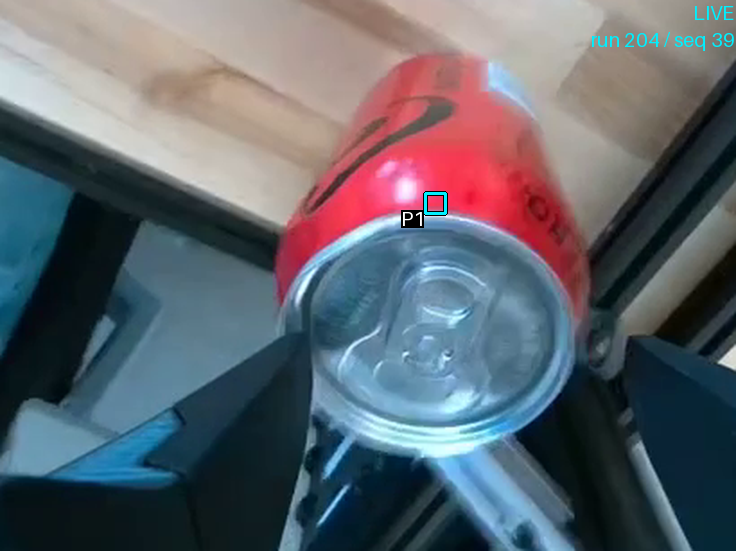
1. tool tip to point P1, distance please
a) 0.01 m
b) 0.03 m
b) 0.03 m
